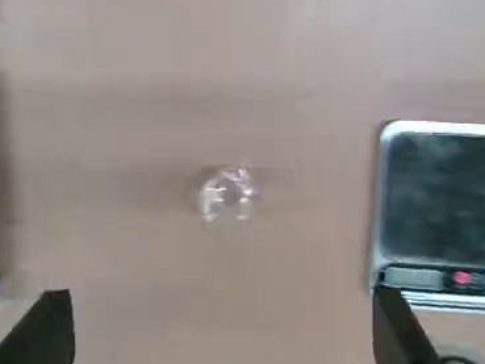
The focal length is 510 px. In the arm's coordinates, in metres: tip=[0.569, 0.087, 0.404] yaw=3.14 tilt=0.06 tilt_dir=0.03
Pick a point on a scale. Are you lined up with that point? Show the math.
Scale: pixel (451, 179)
Spot straight below the gripper: (272, 121)
Gap right in the picture ≈ 0.179 m
Gap up in the picture ≈ -0.056 m
Picture right, in the arm's axes = (cos(yaw), sin(yaw)) = (cos(3.14), sin(3.14)) = (-1.000, 0.002)
Picture up, in the arm's axes = (-sin(yaw), cos(yaw)) = (-0.002, -1.000)
Move = gap right · picture right + gap up · picture up = 0.179 · (-1.000, 0.002) + (-0.056) · (-0.002, -1.000) = (-0.179, 0.056) m
Target = tip + move = (0.569, 0.087) + (-0.179, 0.056) = (0.390, 0.143) m
Distance to move = √((-0.179)² + 0.056²) = 0.188 m
Lined up (within 0.02 m)? 0.188 ≥ 0.02, so no
